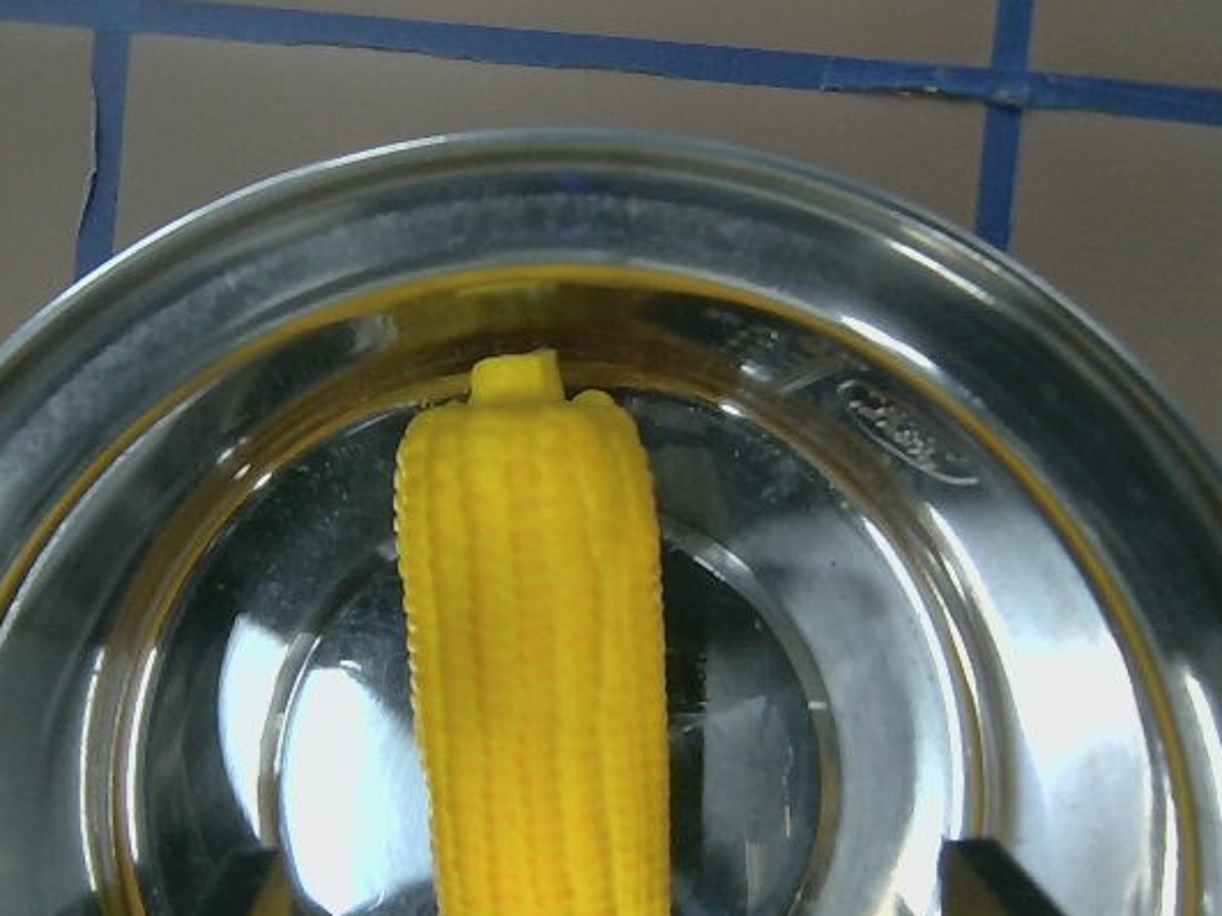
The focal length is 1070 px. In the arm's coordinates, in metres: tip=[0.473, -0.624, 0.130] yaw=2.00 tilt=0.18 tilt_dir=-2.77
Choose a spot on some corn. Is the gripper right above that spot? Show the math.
Corn: at (525, 502)
Spot straight below the gripper: (592, 814)
Error right in the image ≈ -0.010 m
Error up in the image ≈ 0.056 m
Image right, in the arm's axes = (cos(yaw), sin(yaw)) = (cos(2.00), sin(2.00)) = (-0.416, 0.909)
Image up, in the arm's axes = (-sin(yaw), cos(yaw)) = (-0.909, -0.416)
Move = error right * image right + error up * image up = -0.010 * (-0.416, 0.909) + 0.056 * (-0.909, -0.416) = (-0.047, -0.032) m
Goal = tip + move = (0.473, -0.624) + (-0.047, -0.032) = (0.426, -0.656) m
Length of the move = sqrt((-0.047)^2 + (-0.032)^2) = 0.057 m
Lined up (within 0.02 m)? 0.057 >= 0.02, so no
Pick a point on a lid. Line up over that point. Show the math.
Lid: at (100, 663)
Spot straight below the gripper: (592, 814)
Error right in the image ≈ -0.095 m
Error up in the image ≈ 0.028 m
Image right, in the arm's axes = (cos(yaw), sin(yaw)) = (cos(2.00), sin(2.00)) = (-0.416, 0.909)
Image up, in the arm's axes = (-sin(yaw), cos(yaw)) = (-0.909, -0.416)
Move = error right * image right + error up * image up = -0.095 * (-0.416, 0.909) + 0.028 * (-0.909, -0.416) = (0.014, -0.098) m
Goal = tip + move = (0.473, -0.624) + (0.014, -0.098) = (0.487, -0.722) m
Length of the move = sqrt(0.014^2 + (-0.098)^2) = 0.099 m
Lined up before the move (within 0.02 m)? 0.099 >= 0.02, so no
